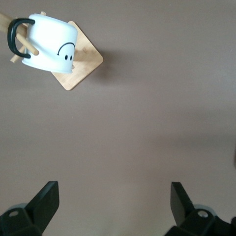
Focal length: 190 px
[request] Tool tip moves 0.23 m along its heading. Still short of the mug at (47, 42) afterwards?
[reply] no
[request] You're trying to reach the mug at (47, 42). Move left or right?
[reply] left
